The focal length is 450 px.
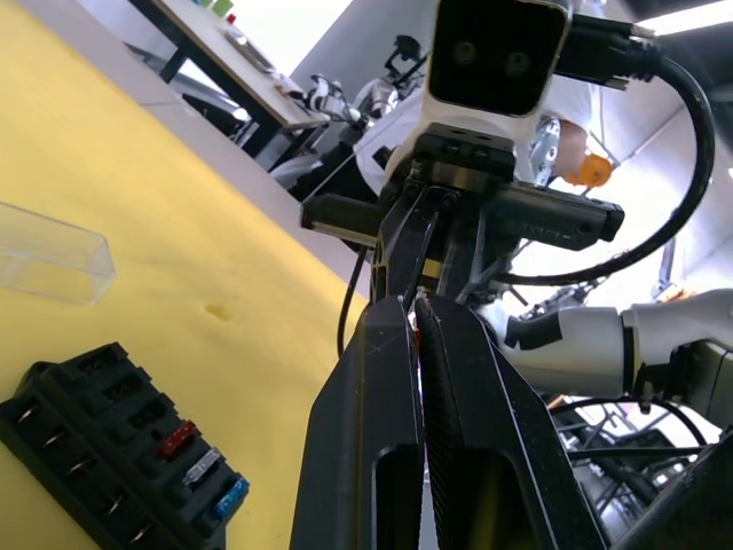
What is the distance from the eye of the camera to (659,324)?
1.036 feet

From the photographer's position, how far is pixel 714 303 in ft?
0.98

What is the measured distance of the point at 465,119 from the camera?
6.67 inches

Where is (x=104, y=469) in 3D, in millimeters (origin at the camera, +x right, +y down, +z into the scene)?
(-98, 72, 165)

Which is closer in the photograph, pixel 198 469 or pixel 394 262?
pixel 394 262

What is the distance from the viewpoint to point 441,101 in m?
0.17

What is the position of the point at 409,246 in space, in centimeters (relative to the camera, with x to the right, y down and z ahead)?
(1.3, -0.9, 14.1)

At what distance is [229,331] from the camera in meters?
0.32

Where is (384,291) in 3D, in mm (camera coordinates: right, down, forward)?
(4, 5, 125)

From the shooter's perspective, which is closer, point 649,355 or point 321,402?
point 321,402

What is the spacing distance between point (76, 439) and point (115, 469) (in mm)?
19

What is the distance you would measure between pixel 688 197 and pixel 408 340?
0.15 meters

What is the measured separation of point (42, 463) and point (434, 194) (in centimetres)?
17.2

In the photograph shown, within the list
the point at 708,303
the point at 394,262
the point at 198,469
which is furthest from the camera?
the point at 708,303

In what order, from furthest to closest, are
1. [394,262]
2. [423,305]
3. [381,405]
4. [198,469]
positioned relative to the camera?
[198,469], [394,262], [423,305], [381,405]

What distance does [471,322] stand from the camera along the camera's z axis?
7.9cm

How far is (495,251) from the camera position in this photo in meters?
0.17

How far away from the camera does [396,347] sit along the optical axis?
2.86 inches

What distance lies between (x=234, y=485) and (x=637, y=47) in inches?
9.20

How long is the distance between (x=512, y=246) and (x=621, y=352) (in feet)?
0.70

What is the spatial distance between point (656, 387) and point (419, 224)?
0.861 ft

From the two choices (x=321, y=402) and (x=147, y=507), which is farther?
(x=147, y=507)

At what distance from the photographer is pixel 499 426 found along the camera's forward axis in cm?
6.1
